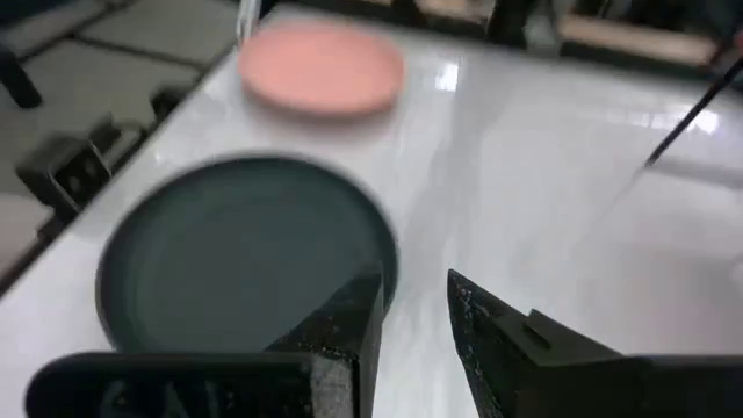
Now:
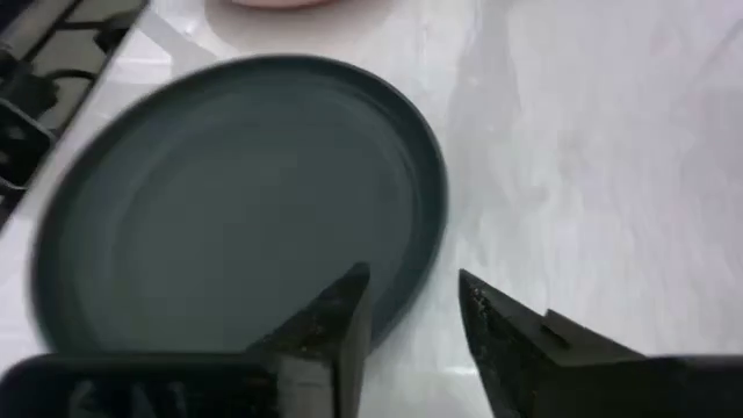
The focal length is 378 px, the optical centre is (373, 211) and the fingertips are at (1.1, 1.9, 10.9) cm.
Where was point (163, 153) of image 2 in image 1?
[197, 213]
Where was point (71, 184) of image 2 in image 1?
[127, 226]
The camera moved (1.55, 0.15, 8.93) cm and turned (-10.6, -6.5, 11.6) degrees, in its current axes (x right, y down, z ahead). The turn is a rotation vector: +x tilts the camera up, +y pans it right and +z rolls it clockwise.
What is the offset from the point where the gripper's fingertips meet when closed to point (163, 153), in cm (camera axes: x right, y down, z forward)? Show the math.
Same point in image 1: (197, 213)
Lens distortion: small
With the camera's turn undone = (197, 213) rotated by (10.6, 6.5, -11.6) degrees = (242, 174)
Shift in x = 242 - 163 = 79 px
Pixels from centre = 242 - 373 = -131 px
Depth = (focal length × move right - pixels from centre × move ahead) / shift = (378 × 1.55 - (-131) × 8.93) / 79 = (585.9 - (-1169.83)) / 79 = 1755.73 / 79 = 22.2 cm
Right of the camera = (x - centre x) × depth / focal length = (163 - 373) × 22.2 / 378 = -12.3 cm
Down from the camera = (y - centre y) × depth / focal length = (153 - 211) × 22.2 / 378 = -3.4 cm
Offset = (right, down, depth) - fingertips = (-12.3, -3.4, 22.2) - (1.1, 1.9, 10.9) = (-13.4, -5.3, 11.3) cm
Is that point where the fingertips would close? no
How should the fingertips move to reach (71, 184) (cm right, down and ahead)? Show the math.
Same point in image 1: (127, 226)
Lens distortion: small
With the camera's turn undone = (127, 226) rotated by (10.6, 6.5, -11.6) degrees = (185, 200)
Shift in x = 185 - 71 = 114 px
Pixels from centre = 185 - 373 = -188 px
Depth = (focal length × move right - pixels from centre × move ahead) / shift = (378 × 1.55 - (-188) × 8.93) / 114 = (585.9 - (-1678.84)) / 114 = 2264.74 / 114 = 19.9 cm
Right of the camera ≈ -16.1 cm
Down from the camera ≈ -1.5 cm
Offset = (right, down, depth) - fingertips = (-16.1, -1.5, 19.9) - (1.1, 1.9, 10.9) = (-17.2, -3.4, 9.0) cm
Is that point where the fingertips would close? no
